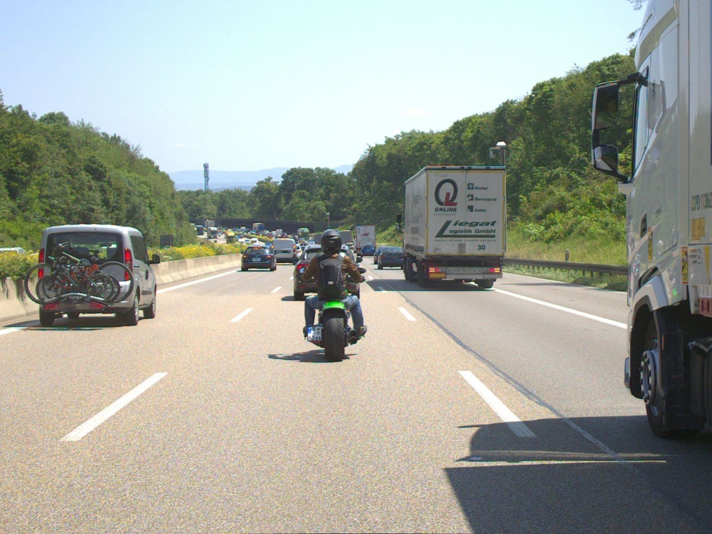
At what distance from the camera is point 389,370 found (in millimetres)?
17512

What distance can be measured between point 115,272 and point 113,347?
5.36 m

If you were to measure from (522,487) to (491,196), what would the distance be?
129 ft

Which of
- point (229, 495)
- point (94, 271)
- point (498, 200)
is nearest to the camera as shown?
point (229, 495)

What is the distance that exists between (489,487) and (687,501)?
121 centimetres

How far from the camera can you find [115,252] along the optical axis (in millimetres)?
26599

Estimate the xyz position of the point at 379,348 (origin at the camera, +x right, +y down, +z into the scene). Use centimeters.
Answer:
(32, 112, 2109)

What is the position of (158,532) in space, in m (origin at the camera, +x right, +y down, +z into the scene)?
(-1.02, 1.36, 7.84)

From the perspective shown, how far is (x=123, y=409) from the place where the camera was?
1348 cm

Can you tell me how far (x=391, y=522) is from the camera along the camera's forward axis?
8089 millimetres

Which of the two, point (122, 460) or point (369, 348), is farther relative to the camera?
point (369, 348)

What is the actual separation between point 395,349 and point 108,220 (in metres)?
7.99

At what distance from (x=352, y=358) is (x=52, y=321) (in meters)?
9.90

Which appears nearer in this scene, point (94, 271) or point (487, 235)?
point (94, 271)

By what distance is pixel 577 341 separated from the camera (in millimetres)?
22650

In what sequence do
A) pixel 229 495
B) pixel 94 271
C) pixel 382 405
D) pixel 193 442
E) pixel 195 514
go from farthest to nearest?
pixel 94 271 > pixel 382 405 > pixel 193 442 > pixel 229 495 > pixel 195 514

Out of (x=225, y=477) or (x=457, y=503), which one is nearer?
(x=457, y=503)

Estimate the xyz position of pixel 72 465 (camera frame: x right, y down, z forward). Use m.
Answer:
(-1.89, 1.32, 10.20)

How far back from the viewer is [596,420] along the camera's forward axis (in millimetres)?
12655

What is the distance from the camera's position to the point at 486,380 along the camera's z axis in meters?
16.2

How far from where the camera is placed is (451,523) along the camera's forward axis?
26.6ft

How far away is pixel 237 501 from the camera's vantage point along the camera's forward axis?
340 inches

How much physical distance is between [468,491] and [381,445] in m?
1.96
